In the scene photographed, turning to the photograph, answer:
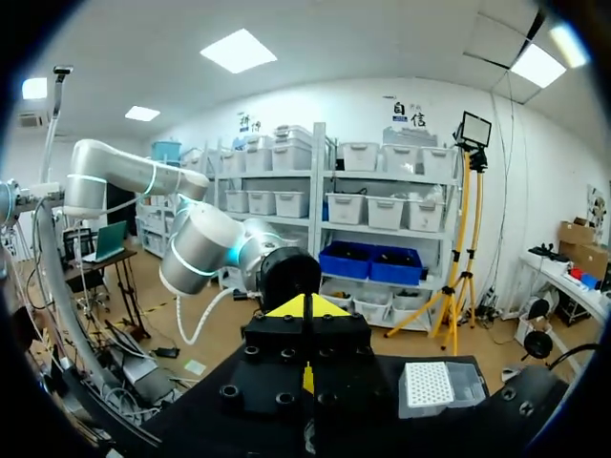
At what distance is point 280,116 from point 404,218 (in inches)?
74.71

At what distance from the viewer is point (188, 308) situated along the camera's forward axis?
170.1 cm

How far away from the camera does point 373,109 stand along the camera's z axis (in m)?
1.88

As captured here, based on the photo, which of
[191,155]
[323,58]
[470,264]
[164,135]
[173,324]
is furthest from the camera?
[164,135]

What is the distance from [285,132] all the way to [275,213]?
0.79 m

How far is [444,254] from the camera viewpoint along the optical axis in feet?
5.47

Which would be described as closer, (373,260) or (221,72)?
(373,260)

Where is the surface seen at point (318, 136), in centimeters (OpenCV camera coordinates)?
(7.3, -71.0, 156.7)

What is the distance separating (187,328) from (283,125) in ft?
6.78

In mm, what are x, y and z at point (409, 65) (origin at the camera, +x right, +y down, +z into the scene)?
(1053, -1664, 1444)

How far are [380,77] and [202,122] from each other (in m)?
2.85

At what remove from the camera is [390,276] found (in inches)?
55.48

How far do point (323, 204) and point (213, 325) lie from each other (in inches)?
59.01

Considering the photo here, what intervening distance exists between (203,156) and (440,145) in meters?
2.63

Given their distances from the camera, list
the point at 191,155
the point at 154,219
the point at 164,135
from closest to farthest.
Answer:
the point at 191,155 → the point at 154,219 → the point at 164,135

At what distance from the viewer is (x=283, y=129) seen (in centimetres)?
169.7

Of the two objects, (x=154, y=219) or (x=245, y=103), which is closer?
(x=245, y=103)

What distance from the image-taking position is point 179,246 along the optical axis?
0.935 ft

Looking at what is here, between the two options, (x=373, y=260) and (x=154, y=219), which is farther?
(x=154, y=219)

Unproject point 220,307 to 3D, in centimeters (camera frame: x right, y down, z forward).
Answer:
(-94.2, 89.7, 183.8)

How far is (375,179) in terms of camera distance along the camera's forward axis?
1.84 metres

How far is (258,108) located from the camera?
2389mm

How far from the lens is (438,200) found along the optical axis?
1.19 m
